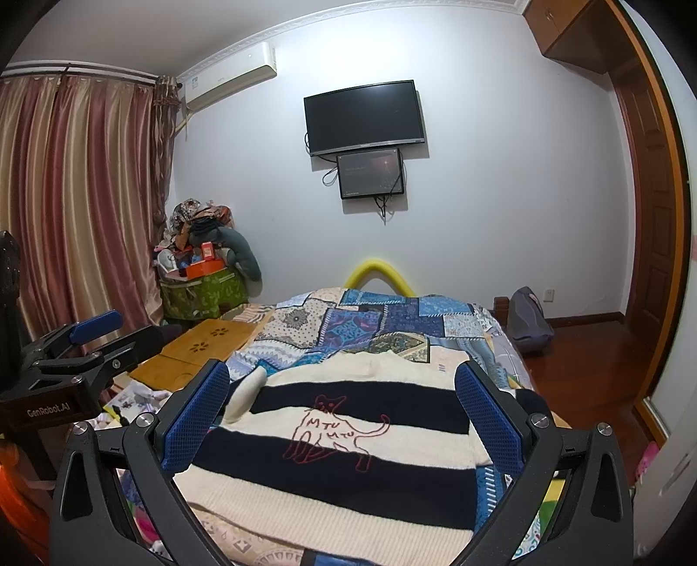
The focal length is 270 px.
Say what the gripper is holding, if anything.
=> Nothing appears to be held
What distance separates the backpack located at (529,322) from the point at (252,162), in meters?
=> 2.15 m
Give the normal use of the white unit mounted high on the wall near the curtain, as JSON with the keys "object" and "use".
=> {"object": "air conditioner", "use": "cooling or heating the room"}
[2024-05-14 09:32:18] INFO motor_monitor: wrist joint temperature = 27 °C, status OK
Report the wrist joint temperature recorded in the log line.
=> 27 °C
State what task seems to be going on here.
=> Folding or laying out clothing
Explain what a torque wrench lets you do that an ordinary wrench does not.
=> It lets you tighten a fastener to a specific, measured torque.
